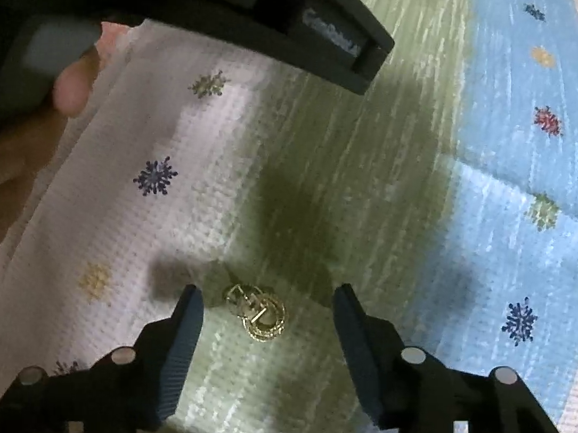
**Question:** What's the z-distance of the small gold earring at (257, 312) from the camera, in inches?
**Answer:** 5.2 in

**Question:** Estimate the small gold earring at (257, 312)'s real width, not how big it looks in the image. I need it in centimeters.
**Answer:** 1.7 cm

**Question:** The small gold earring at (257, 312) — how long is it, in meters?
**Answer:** 0.028 m

